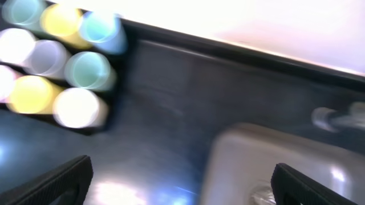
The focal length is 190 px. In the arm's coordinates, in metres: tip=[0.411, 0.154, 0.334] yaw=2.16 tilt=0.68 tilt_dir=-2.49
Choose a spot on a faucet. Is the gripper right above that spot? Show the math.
Faucet: pixel (336, 120)
Where the gripper would land: (189, 147)
Error right in the picture ≈ 0.287 m
Error up in the picture ≈ 0.061 m
Picture right, in the arm's axes = (cos(yaw), sin(yaw)) = (cos(2.16), sin(2.16)) = (-0.556, 0.831)
Picture up, in the arm's axes = (-sin(yaw), cos(yaw)) = (-0.831, -0.556)
Move = error right × picture right + error up × picture up = 0.287 × (-0.556, 0.831) + 0.061 × (-0.831, -0.556) = (-0.210, 0.205) m
Target = tip + move = (0.411, 0.154) + (-0.210, 0.205) = (0.201, 0.359) m
Length of the move = √((-0.210)² + 0.205²) = 0.293 m
Lined up (within 0.02 m)? 0.293 ≥ 0.02, so no
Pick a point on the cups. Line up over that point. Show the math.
Cups: pixel (54, 63)
Where the gripper would land: (189, 147)
Error right in the picture ≈ -0.276 m
Error up in the picture ≈ 0.161 m
Picture right, in the arm's axes = (cos(yaw), sin(yaw)) = (cos(2.16), sin(2.16)) = (-0.556, 0.831)
Picture up, in the arm's axes = (-sin(yaw), cos(yaw)) = (-0.831, -0.556)
Move = error right × picture right + error up × picture up = -0.276 × (-0.556, 0.831) + 0.161 × (-0.831, -0.556) = (0.020, -0.319) m
Target = tip + move = (0.411, 0.154) + (0.020, -0.319) = (0.431, -0.165) m
Length of the move = √(0.020² + (-0.319)²) = 0.320 m
Already lined up (within 0.02 m)? 0.320 ≥ 0.02, so no
